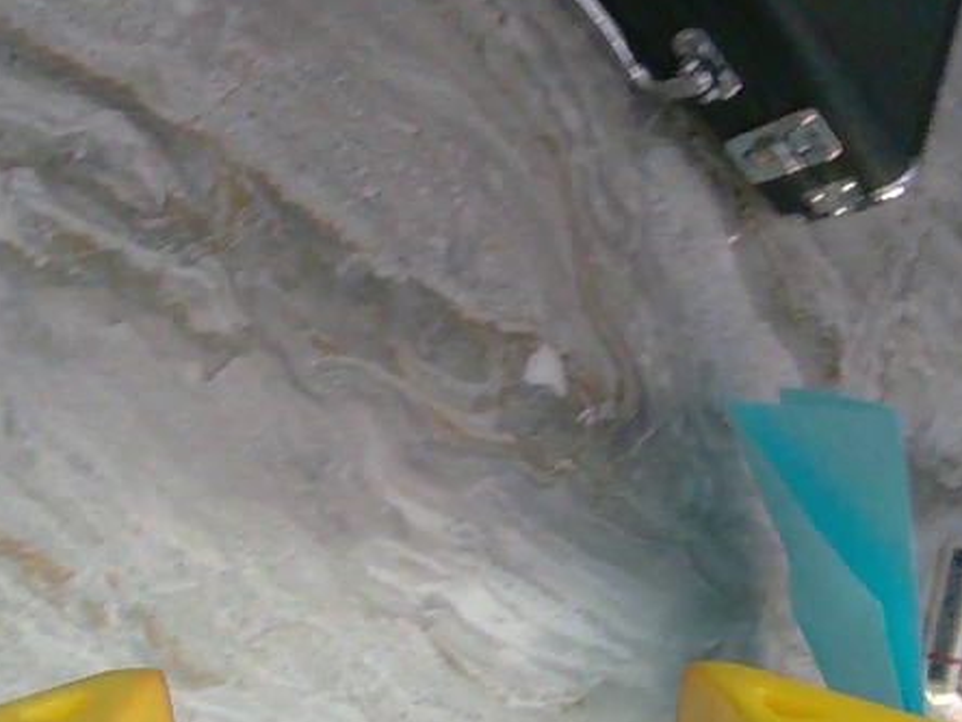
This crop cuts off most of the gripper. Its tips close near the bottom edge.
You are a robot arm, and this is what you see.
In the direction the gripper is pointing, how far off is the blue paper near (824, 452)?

0.211 m

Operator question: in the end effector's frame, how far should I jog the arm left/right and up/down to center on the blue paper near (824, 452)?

0.152 m right, 0.085 m down

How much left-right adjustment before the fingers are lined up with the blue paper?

0.152 m right

